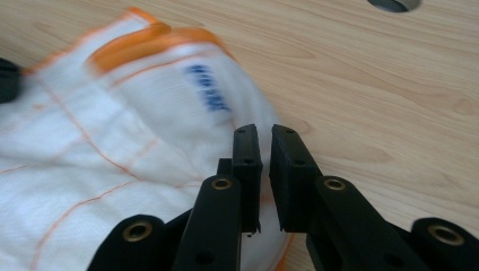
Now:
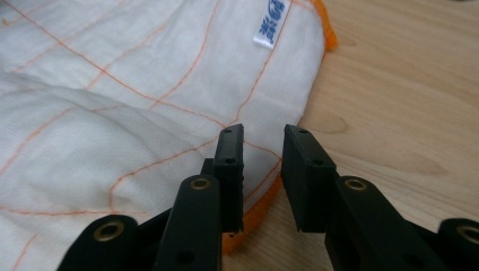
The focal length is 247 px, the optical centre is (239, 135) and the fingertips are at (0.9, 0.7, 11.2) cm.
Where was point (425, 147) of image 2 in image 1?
[375, 139]
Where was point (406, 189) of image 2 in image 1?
[360, 175]
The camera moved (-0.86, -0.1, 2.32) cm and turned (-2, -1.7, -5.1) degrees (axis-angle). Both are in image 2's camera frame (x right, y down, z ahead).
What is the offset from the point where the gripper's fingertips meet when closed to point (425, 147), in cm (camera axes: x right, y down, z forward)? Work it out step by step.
Match in image 1: (375, 139)
Lens distortion: small
With the camera's turn undone = (375, 139) rotated by (2, 1.7, 5.1) degrees = (384, 143)
Disparity in x = 384 - 425 = -41 px
Pixels from centre = 384 - 239 = 145 px
Depth = (focal length · move right - pixels from centre · move ahead) / disparity = (247 · (-0.86) - 145 · 2.32) / (-41) = (-212.42 - 336.4) / (-41) = -548.82 / (-41) = 13.4 cm
Right of the camera = (x - centre x) · depth / focal length = (425 - 239) · 13.4 / 247 = 10.1 cm
Down from the camera = (y - centre y) · depth / focal length = (147 - 135) · 13.4 / 247 = 0.7 cm
From the fingertips = (right, down, depth) - fingertips = (10.1, 0.7, 13.4) - (0.9, 0.7, 11.2) = (9.2, 0.0, 2.2) cm
Is that point where the fingertips would close? no
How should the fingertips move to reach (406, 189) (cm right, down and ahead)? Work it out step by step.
Match in image 1: (360, 175)
Lens distortion: small
With the camera's turn undone = (360, 175) rotated by (2, 1.7, 5.1) degrees = (365, 178)
Disparity in x = 365 - 406 = -41 px
Pixels from centre = 365 - 239 = 126 px
Depth = (focal length · move right - pixels from centre · move ahead) / disparity = (247 · (-0.86) - 126 · 2.32) / (-41) = (-212.42 - 292.32) / (-41) = -504.74 / (-41) = 12.3 cm
Right of the camera = (x - centre x) · depth / focal length = (406 - 239) · 12.3 / 247 = 8.3 cm
Down from the camera = (y - centre y) · depth / focal length = (189 - 135) · 12.3 / 247 = 2.7 cm
From the fingertips = (right, down, depth) - fingertips = (8.3, 2.7, 12.3) - (0.9, 0.7, 11.2) = (7.4, 2.0, 1.1) cm
Is that point where the fingertips would close? no
